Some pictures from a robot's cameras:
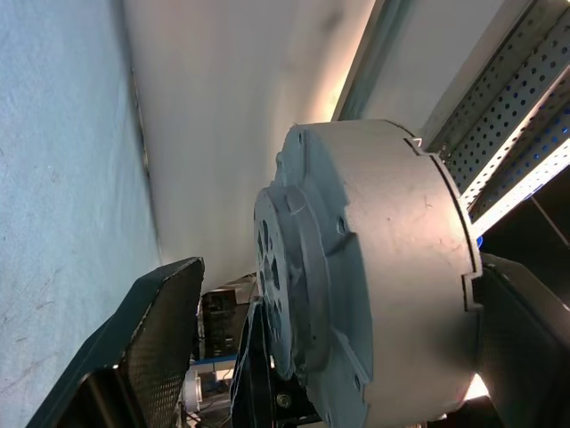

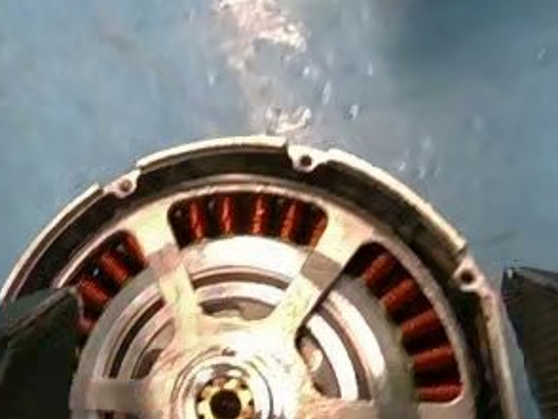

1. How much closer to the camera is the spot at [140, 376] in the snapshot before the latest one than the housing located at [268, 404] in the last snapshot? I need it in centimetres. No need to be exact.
5
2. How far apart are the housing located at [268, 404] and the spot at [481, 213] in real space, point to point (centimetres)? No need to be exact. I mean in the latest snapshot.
6
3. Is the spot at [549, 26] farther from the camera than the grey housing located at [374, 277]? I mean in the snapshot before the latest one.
yes
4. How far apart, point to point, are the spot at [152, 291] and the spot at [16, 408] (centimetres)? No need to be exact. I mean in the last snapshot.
5
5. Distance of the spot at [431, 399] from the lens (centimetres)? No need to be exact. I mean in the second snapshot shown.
12
